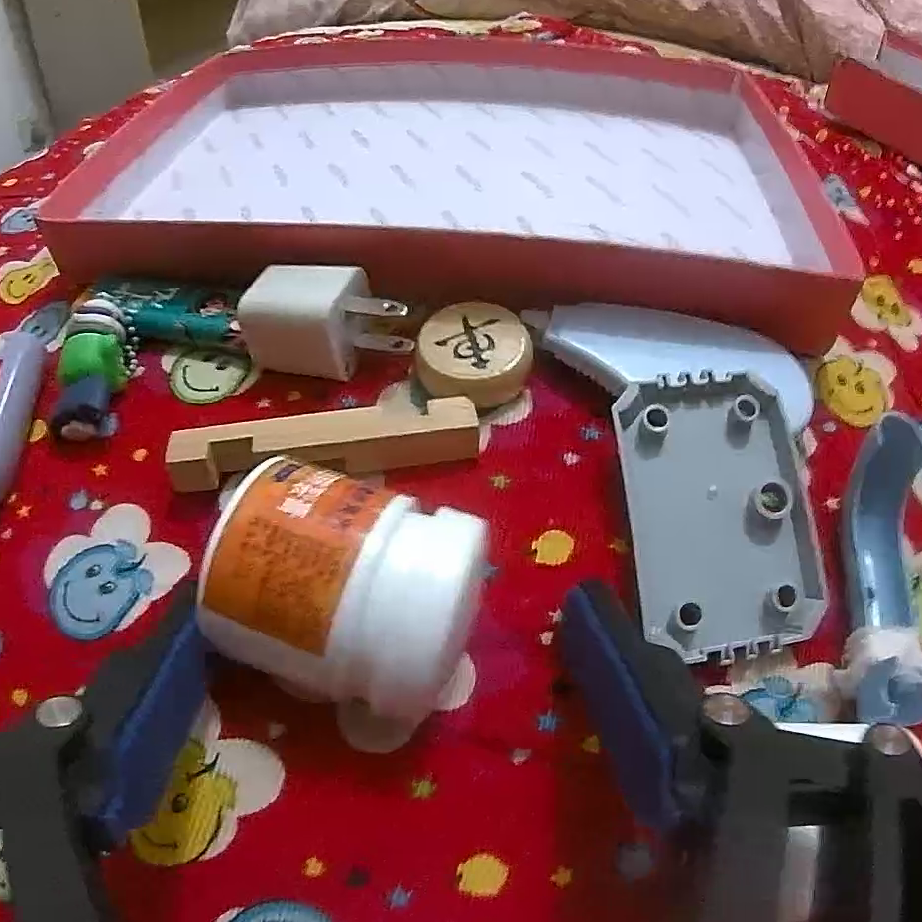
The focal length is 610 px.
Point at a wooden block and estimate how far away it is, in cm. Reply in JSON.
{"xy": [354, 441], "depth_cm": 14.0}
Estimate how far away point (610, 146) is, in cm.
23.5
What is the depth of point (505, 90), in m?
0.268
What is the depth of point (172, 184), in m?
0.247
